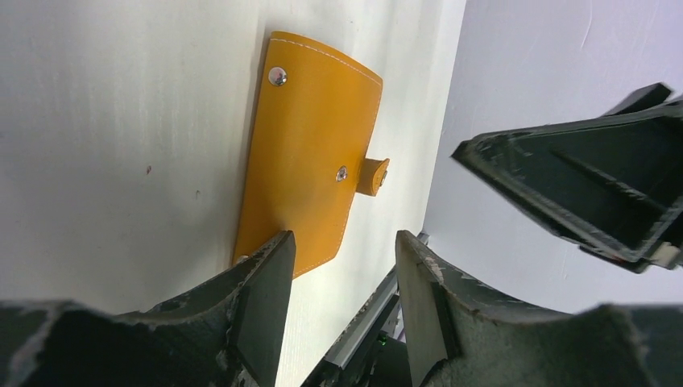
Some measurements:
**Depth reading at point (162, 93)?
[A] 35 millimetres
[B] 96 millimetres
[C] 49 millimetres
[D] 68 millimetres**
B

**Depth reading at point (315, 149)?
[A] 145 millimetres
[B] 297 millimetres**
A

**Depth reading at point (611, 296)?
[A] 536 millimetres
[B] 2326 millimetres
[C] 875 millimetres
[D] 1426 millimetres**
A

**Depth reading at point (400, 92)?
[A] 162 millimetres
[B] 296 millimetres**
B

